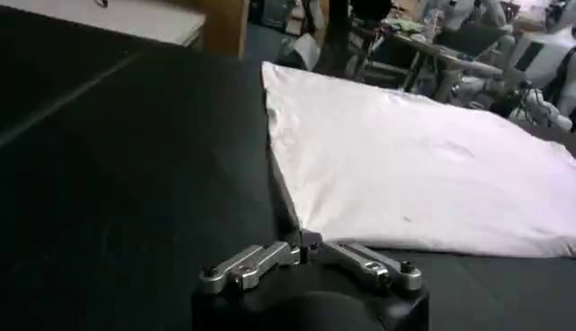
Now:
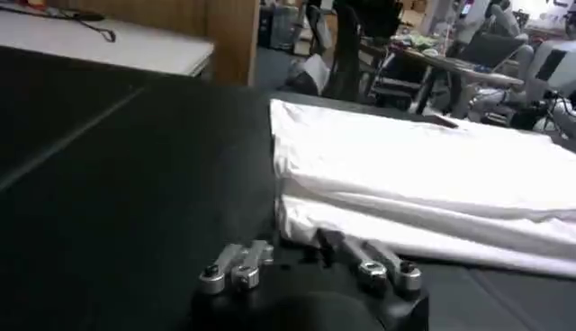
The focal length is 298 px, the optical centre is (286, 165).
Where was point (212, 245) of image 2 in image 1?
[206, 181]
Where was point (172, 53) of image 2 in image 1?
[164, 22]
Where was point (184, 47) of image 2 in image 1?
[176, 17]
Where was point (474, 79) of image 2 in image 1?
[457, 66]
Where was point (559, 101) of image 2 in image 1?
[531, 91]
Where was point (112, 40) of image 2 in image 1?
[104, 5]
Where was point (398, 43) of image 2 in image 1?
[388, 27]
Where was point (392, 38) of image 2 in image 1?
[383, 21]
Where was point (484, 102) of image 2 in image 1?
[466, 90]
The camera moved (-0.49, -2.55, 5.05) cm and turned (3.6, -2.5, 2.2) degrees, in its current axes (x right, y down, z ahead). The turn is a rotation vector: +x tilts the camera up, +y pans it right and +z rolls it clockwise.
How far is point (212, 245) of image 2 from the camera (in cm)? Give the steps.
In image 1: (206, 181)
Lens distortion: small
Without the rotation = (206, 181) rotated by (-3.6, 2.5, -2.2) degrees = (220, 202)
Disparity in y = 202 - 245 = -43 px
Pixels from centre = 202 - 165 = 37 px
Depth = (focal length * move down - pixels from centre * move ahead) / disparity = (298 * (-2.55) - 37 * 5.05) / (-43) = (-759.9 - 186.85) / (-43) = -946.75 / (-43) = 22.0 cm
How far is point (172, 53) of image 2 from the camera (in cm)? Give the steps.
In image 1: (164, 22)
Lens distortion: small
Without the rotation = (164, 22) rotated by (-3.6, 2.5, -2.2) degrees = (177, 51)
Disparity in x = 177 - 172 = 5 px, too small to triangulate
Estimated depth ~ 76.4 cm
